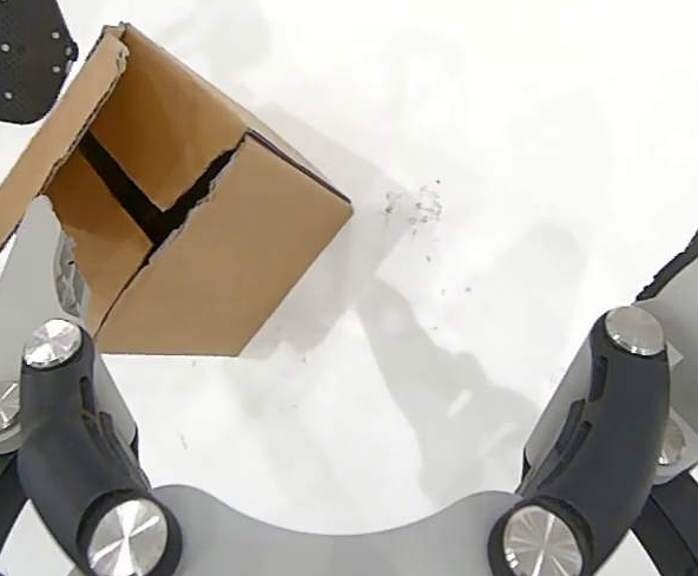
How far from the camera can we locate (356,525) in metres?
0.21

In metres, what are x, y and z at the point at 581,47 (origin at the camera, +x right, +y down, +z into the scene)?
(0.087, -0.089, 0.194)

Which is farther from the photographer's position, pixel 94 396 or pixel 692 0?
pixel 692 0

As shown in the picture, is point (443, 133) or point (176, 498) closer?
point (176, 498)

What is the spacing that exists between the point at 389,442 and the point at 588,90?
5.70 inches

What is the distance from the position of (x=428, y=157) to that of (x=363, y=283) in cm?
5.5

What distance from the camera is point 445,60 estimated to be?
0.22 m

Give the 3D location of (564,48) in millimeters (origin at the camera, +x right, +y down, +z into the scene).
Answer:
(81, -89, 196)

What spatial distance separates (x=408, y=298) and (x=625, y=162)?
91 millimetres

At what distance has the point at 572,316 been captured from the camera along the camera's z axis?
189 millimetres

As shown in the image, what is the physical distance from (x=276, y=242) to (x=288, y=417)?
69 mm

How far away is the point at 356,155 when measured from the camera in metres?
0.23

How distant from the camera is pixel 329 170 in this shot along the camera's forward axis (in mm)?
235

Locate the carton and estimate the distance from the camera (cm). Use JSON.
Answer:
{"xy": [226, 249], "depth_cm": 19.3}

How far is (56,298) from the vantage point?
3.94 inches

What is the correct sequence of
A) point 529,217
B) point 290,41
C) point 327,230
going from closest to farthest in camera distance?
point 529,217 < point 327,230 < point 290,41

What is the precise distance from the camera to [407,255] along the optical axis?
0.22 m

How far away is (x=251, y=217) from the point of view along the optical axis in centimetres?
18.9
